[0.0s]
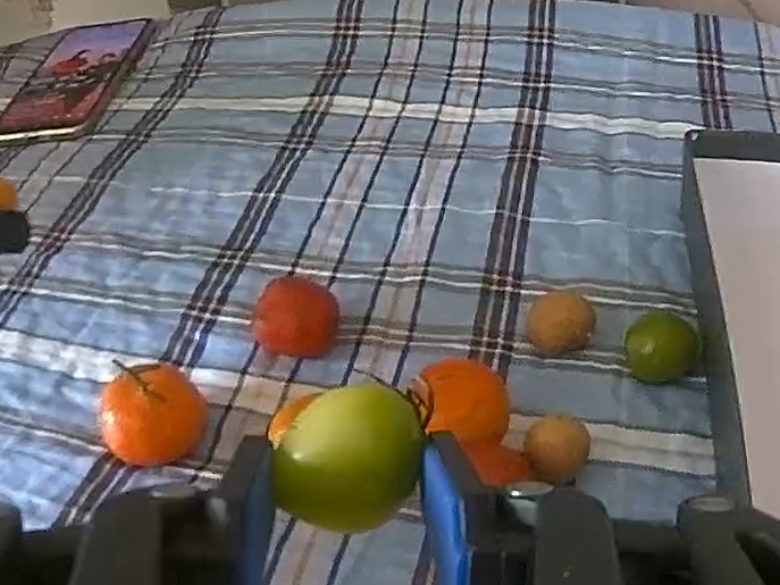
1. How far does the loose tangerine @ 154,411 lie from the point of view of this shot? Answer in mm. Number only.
291
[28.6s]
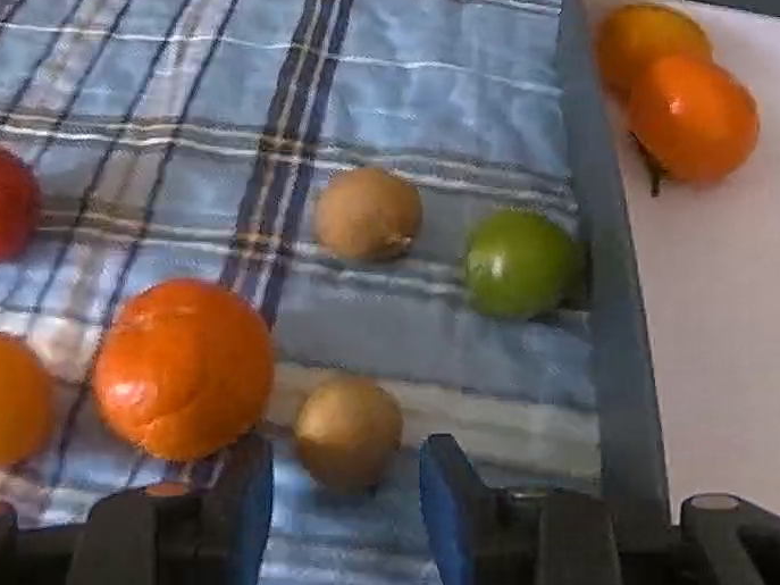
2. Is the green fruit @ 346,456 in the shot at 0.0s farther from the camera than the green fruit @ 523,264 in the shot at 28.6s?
no
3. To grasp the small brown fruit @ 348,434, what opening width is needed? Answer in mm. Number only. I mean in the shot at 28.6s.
24
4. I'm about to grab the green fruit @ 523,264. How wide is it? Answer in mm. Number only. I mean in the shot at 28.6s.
29
